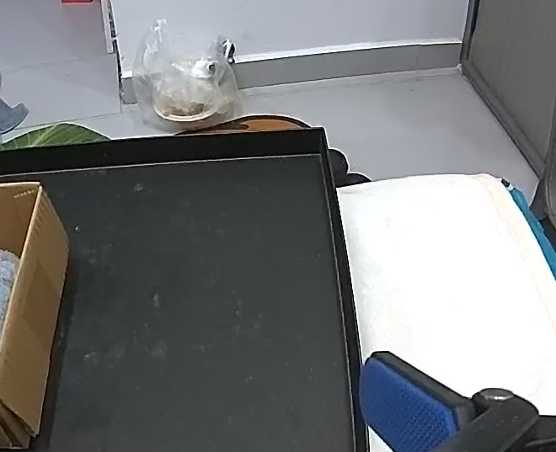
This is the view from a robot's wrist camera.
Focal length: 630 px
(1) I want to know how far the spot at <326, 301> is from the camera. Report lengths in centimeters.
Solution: Roughly 50.0 centimeters
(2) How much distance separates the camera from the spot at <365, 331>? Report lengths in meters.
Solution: Roughly 0.471 meters
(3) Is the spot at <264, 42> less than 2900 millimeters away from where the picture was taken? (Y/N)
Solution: Y
